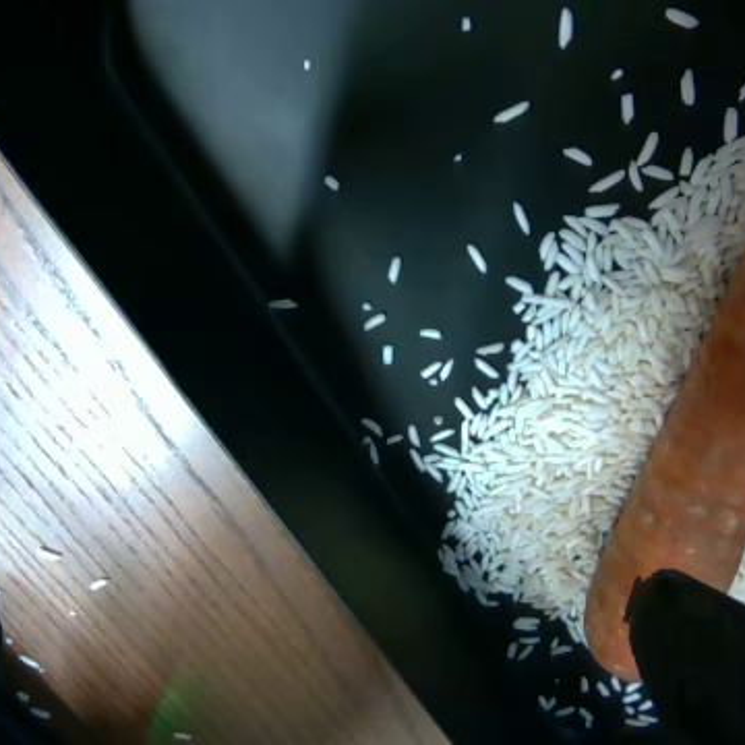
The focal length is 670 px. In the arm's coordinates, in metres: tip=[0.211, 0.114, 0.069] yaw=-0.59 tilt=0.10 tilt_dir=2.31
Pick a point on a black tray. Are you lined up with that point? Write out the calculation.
Black tray: pixel (168, 131)
Where the gripper would land: (339, 374)
Gap right in the image ≈ -0.039 m
Gap up in the image ≈ 0.057 m
Image right, in the arm's axes = (cos(yaw), sin(yaw)) = (cos(-0.59), sin(-0.59)) = (0.831, -0.556)
Image up, in the arm's axes = (-sin(yaw), cos(yaw)) = (0.556, 0.831)
Move = gap right · image right + gap up · image up = -0.039 · (0.831, -0.556) + 0.057 · (0.556, 0.831) = (-0.001, 0.069) m
Goal = tip + move = (0.211, 0.114) + (-0.001, 0.069) = (0.210, 0.183) m
Distance to move = √((-0.001)² + 0.069²) = 0.069 m
Lined up (within 0.02 m)? 0.069 ≥ 0.02, so no
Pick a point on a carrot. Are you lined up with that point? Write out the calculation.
Carrot: pixel (698, 495)
Where the gripper would land: (339, 374)
Gap right in the image ≈ 0.081 m
Gap up in the image ≈ -0.015 m
Image right, in the arm's axes = (cos(yaw), sin(yaw)) = (cos(-0.59), sin(-0.59)) = (0.831, -0.556)
Image up, in the arm's axes = (-sin(yaw), cos(yaw)) = (0.556, 0.831)
Move = gap right · image right + gap up · image up = 0.081 · (0.831, -0.556) + (-0.015) · (0.556, 0.831) = (0.059, -0.058) m
Goal = tip + move = (0.211, 0.114) + (0.059, -0.058) = (0.270, 0.056) m
Distance to move = √(0.059² + (-0.058)²) = 0.083 m
Lined up (within 0.02 m)? 0.083 ≥ 0.02, so no
